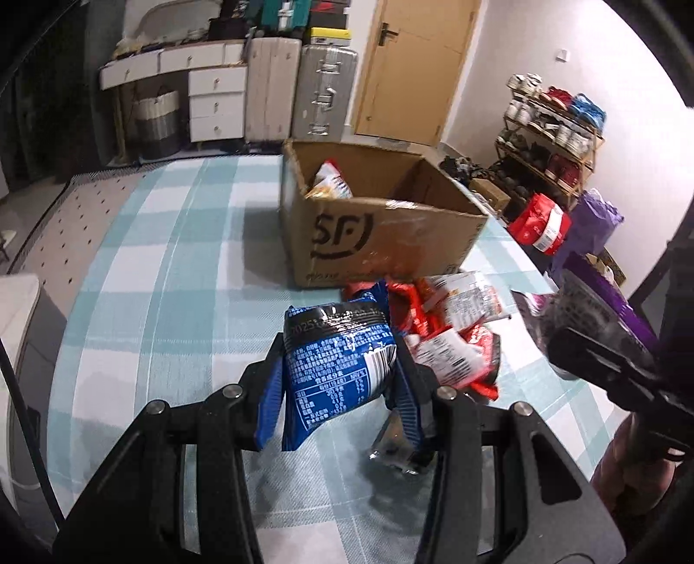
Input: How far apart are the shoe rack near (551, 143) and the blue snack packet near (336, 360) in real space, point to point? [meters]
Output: It comes to 1.974 meters.
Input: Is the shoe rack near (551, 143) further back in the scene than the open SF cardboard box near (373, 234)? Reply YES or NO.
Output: YES
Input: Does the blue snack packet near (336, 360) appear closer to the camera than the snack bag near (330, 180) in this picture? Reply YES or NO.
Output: YES
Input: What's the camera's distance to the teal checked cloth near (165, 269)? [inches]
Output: Depth: 10.3 inches.
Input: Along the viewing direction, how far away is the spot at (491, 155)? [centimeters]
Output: That's 200.4 centimeters.
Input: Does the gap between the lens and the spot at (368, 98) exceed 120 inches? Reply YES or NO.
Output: NO
